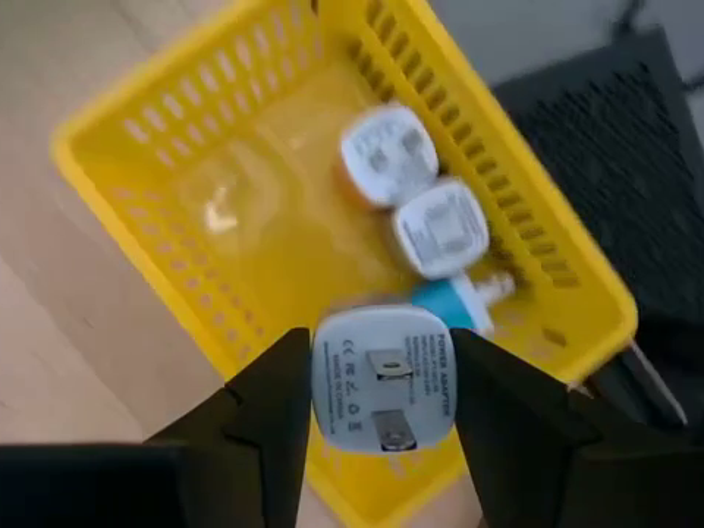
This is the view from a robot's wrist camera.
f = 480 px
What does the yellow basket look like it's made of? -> Plastic
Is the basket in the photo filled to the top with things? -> No, most of the basket is empty.
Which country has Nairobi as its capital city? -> Kenya
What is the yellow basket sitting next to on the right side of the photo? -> A dark object with a mesh-like surface
Which of the point at (386, 85) and the point at (448, 341) is at the greater distance from the camera? Answer in JSON. -> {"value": "point at (386, 85)"}
How much further from the camera does the bin at (228, 191) appear to be than the white plug adapter at (383, 385), in inches? Answer in JSON. -> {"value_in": 3.7}
